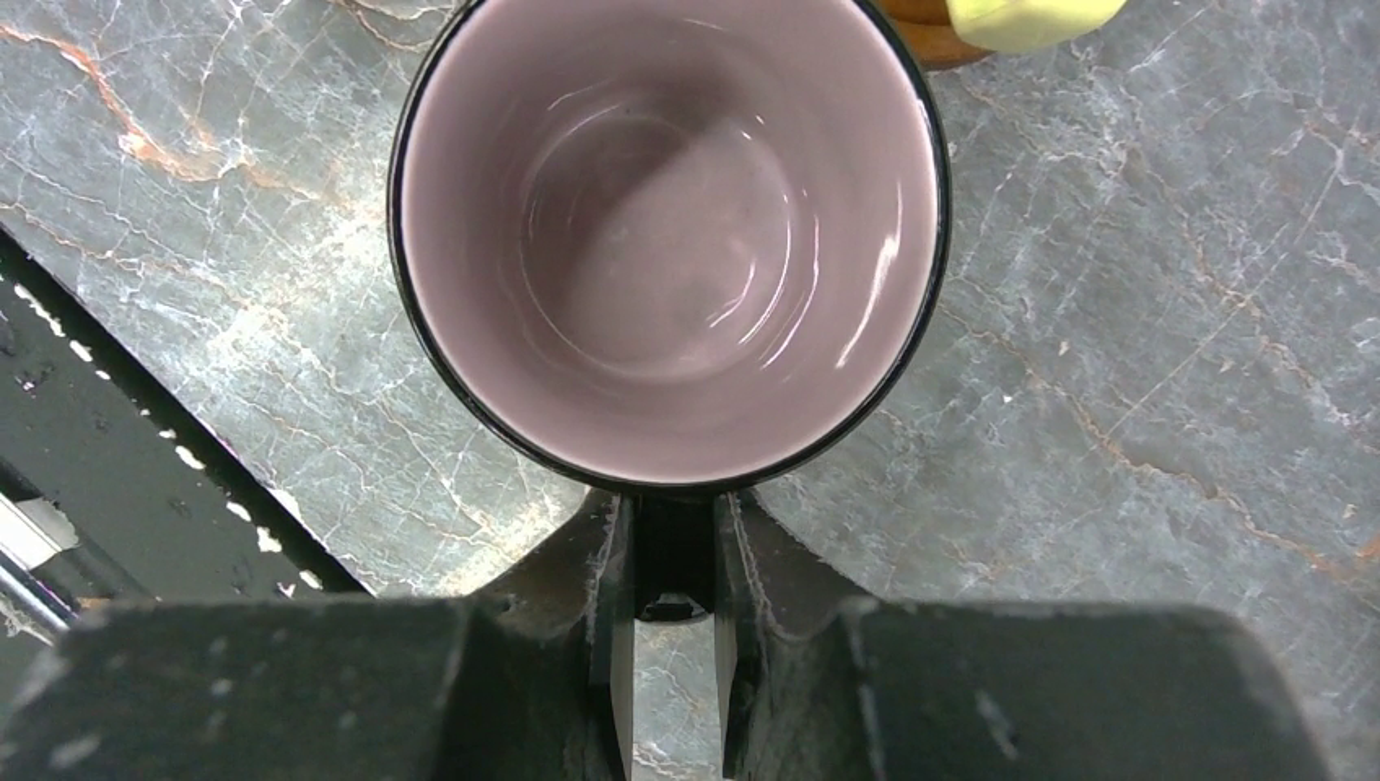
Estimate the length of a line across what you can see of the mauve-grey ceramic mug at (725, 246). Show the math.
Actual size ≈ 8.7 cm
Endpoints: (391, 246), (946, 246)
Size in the image = 946 - 391 = 555 px
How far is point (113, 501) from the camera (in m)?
0.207
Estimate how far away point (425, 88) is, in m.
0.103
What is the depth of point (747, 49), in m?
0.118
